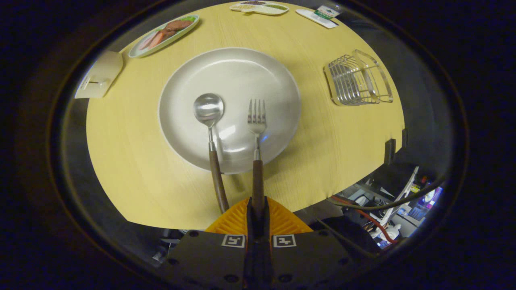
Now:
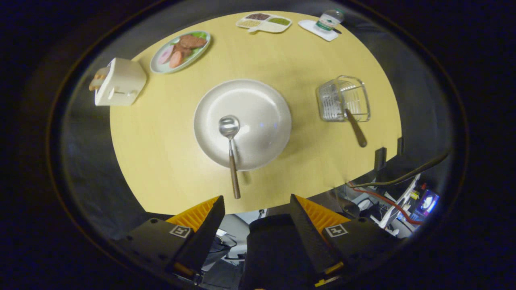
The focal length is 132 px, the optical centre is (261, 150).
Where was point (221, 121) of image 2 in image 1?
[198, 100]
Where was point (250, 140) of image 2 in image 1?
[241, 129]
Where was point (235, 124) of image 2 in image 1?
[218, 104]
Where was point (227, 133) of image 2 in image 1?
[206, 118]
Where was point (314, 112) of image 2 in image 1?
[323, 95]
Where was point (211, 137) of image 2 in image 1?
[183, 126]
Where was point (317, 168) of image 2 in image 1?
[331, 165]
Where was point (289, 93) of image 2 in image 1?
[291, 68]
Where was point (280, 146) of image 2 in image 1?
[286, 135]
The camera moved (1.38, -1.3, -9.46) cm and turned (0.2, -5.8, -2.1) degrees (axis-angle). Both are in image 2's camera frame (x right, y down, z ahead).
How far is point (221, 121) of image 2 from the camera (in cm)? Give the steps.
In image 1: (198, 100)
Lens distortion: too large to triangulate
Depth ≈ 27.3 cm
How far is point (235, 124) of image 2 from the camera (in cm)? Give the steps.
In image 1: (218, 104)
Lens distortion: too large to triangulate
Depth ≈ 27.7 cm
